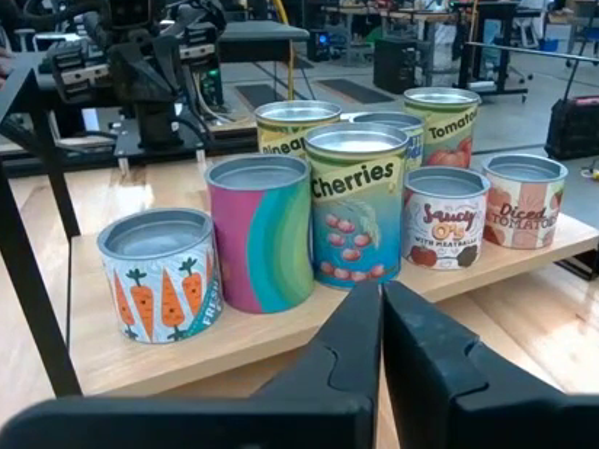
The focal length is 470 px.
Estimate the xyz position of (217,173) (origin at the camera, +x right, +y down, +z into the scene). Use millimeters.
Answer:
(-50, -31, 295)

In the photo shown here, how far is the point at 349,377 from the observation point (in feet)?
0.205

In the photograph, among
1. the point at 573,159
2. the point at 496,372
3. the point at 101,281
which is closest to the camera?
the point at 496,372

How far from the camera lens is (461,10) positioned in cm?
445.5

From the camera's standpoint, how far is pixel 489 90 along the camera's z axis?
4.673m

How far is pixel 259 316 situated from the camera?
0.300m

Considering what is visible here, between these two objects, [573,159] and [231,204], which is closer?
[231,204]

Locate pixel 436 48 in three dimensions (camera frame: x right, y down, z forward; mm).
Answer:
(1547, -1975, 5126)

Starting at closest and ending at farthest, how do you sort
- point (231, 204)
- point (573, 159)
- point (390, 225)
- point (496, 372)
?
point (496, 372) < point (231, 204) < point (390, 225) < point (573, 159)

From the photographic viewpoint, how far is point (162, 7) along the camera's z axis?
561 mm

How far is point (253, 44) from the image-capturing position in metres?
1.053

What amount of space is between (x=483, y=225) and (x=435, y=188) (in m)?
0.045

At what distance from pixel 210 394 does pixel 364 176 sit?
0.164 meters

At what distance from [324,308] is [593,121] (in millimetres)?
3557

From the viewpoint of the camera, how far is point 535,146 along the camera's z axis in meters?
3.353

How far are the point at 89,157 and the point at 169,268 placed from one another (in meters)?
0.499

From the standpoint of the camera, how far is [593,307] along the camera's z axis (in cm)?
35.3

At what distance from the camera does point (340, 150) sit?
0.924ft

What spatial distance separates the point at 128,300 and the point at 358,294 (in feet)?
0.690

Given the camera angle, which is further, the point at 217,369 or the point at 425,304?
the point at 217,369

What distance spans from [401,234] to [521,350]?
0.116 m

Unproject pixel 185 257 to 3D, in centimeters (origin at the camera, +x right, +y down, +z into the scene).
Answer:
(-6.2, 1.8, 26.7)

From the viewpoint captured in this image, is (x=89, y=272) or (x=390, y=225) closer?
(x=390, y=225)
